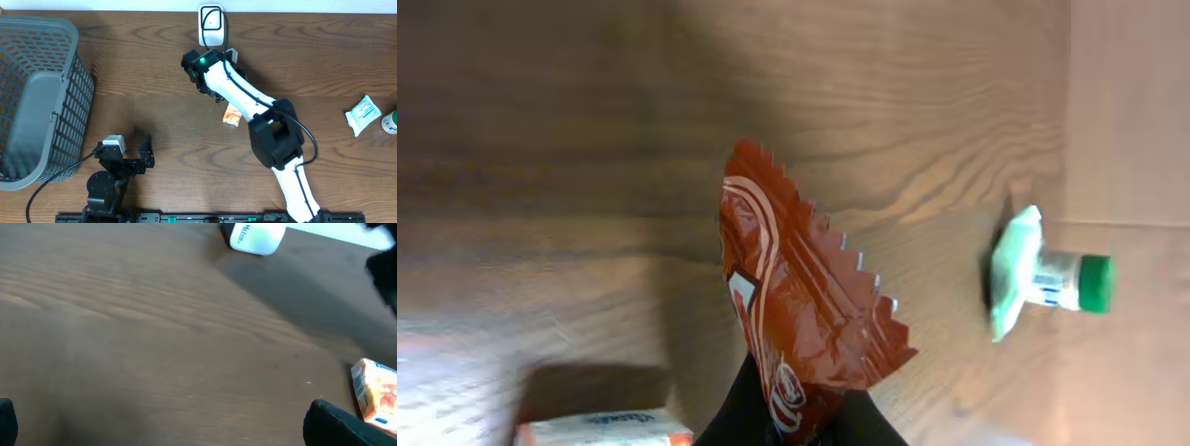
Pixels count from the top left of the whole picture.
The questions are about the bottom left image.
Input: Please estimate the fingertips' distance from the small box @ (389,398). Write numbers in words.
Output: Thirteen inches
